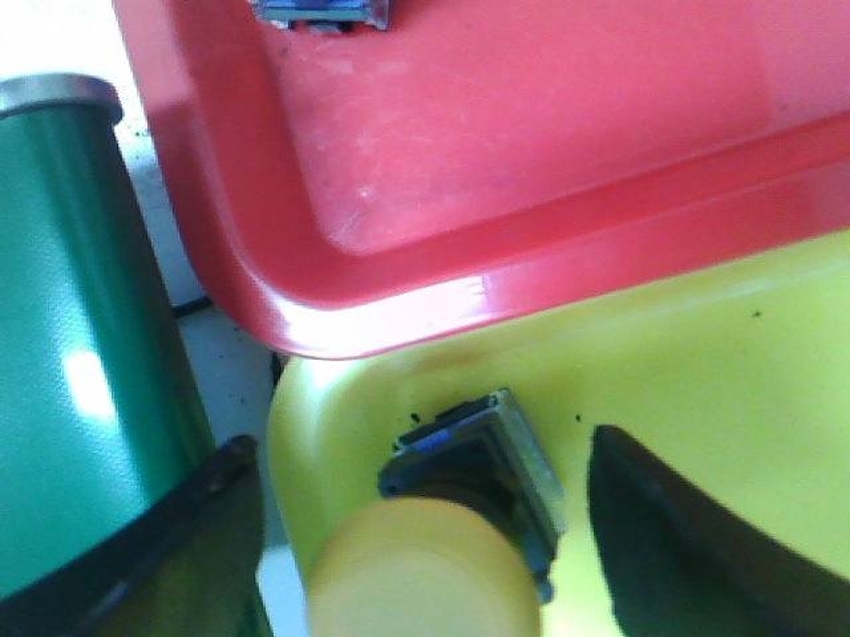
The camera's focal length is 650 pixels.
### Would cropping away the right half of this picture keep the part of the yellow tray at 719,364 in view?
no

### Would the right arm have the shorter reach to the yellow tray at 719,364, if arms stood at the photo's left and right edges?
yes

